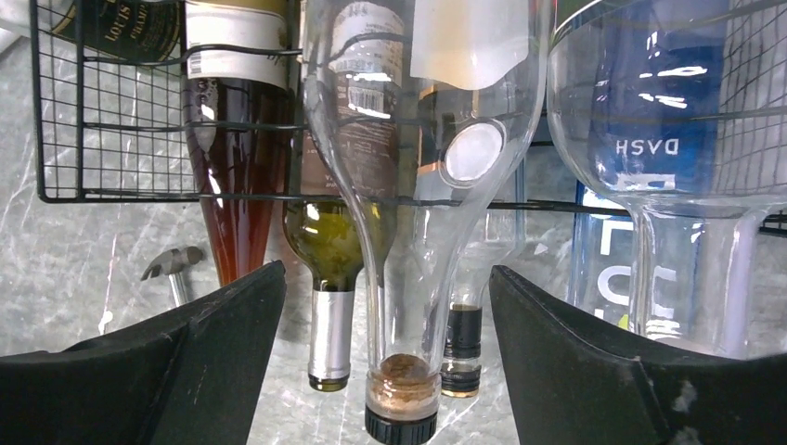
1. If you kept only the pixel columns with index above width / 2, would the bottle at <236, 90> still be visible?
No.
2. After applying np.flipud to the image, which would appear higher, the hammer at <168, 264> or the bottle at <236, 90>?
The hammer.
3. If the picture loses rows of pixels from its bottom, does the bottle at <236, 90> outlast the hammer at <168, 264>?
Yes.
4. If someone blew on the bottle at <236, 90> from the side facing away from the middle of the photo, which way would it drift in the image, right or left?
Right.
